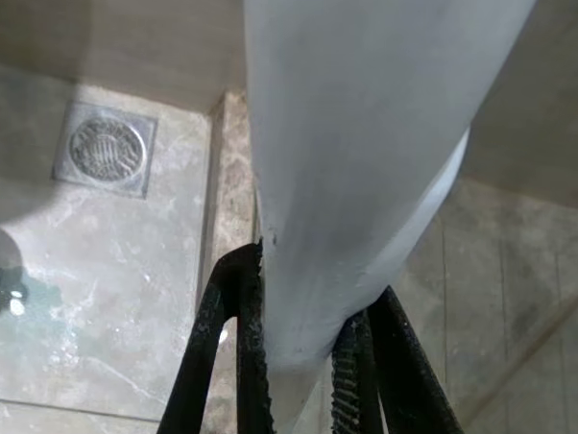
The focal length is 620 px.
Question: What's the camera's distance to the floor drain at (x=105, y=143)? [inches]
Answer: 27.2 inches

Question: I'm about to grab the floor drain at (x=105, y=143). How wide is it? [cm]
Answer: 9.8 centimetres

